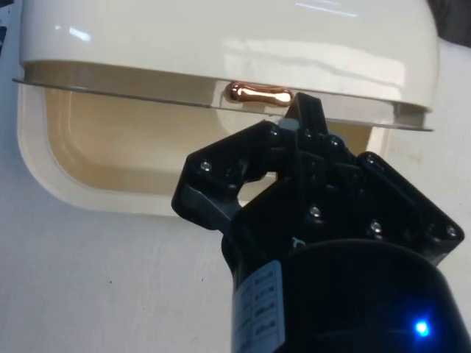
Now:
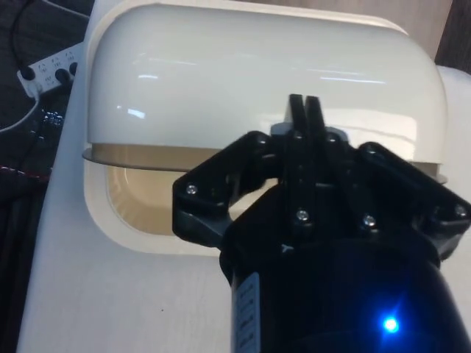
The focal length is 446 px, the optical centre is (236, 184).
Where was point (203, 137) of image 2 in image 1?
[164, 61]
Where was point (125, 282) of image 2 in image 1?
[67, 250]
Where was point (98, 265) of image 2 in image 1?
[36, 229]
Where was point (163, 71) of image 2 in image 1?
out of view
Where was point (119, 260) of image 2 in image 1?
[61, 225]
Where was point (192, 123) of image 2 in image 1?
[151, 42]
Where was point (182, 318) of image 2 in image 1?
[131, 291]
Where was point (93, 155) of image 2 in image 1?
[27, 79]
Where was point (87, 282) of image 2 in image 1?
[23, 249]
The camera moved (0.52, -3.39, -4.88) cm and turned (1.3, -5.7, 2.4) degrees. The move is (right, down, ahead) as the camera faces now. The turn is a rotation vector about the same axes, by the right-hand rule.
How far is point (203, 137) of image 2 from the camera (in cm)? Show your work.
In image 1: (164, 61)
Lens distortion: small
Corrected for the turn = (164, 61) rotated by (-1.3, 5.7, -2.4) degrees = (204, 75)
Parallax in y = 75 - 137 = -62 px
Pixels from centre = 75 - 184 = -109 px
Depth = (focal length × move down - pixels from centre × move ahead) / parallax = (446 × (-3.39) - (-109) × (-4.88)) / (-62) = (-1511.94 - 531.92) / (-62) = -2043.86 / (-62) = 33.0 cm
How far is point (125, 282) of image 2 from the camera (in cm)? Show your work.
In image 1: (67, 250)
Lens distortion: small
Corrected for the turn = (67, 250) rotated by (-1.3, 5.7, -2.4) degrees = (119, 264)
Parallax in y = 264 - 282 = -18 px
Pixels from centre = 264 - 184 = 80 px
Depth = (focal length × move down - pixels from centre × move ahead) / parallax = (446 × (-3.39) - 80 × (-4.88)) / (-18) = (-1511.94 - (-390.4)) / (-18) = -1121.54 / (-18) = 62.3 cm
